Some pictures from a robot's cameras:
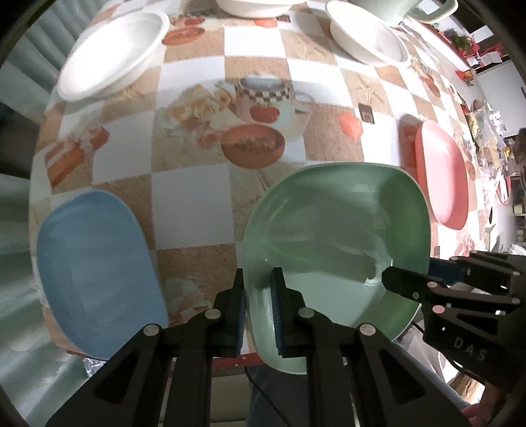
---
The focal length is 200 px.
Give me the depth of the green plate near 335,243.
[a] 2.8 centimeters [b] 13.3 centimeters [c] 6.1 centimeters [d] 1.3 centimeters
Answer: [b]
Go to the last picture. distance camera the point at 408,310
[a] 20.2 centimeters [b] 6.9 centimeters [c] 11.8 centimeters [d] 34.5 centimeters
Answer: [c]
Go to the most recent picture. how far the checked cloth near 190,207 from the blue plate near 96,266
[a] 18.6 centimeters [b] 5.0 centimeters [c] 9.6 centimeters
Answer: [c]
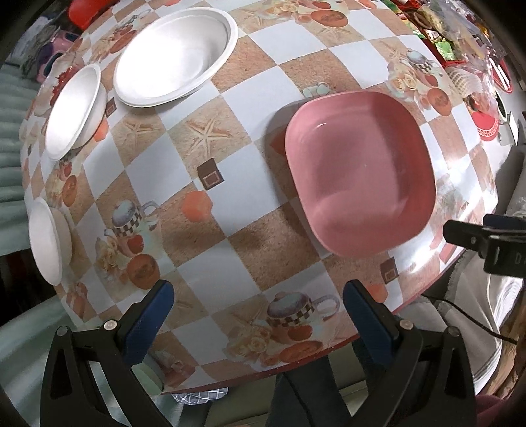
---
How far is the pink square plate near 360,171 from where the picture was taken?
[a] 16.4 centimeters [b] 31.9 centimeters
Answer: [a]
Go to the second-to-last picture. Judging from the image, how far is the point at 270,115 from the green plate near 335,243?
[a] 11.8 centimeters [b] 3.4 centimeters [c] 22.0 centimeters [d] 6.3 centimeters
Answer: [a]
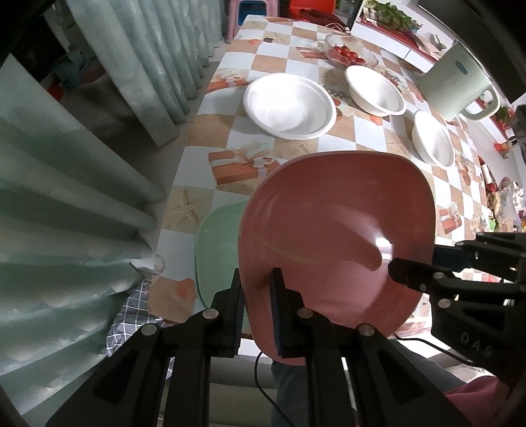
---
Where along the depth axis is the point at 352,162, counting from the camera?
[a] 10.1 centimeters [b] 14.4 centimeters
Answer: [a]
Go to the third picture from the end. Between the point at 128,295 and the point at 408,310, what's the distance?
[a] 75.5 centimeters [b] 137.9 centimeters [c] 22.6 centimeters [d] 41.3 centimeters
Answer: [c]
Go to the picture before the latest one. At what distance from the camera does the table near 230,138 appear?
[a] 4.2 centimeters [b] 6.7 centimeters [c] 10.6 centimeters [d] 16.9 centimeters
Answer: [d]
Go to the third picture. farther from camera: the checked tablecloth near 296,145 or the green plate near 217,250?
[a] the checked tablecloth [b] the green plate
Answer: [a]
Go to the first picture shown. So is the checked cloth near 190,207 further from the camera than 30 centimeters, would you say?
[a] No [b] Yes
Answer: [a]
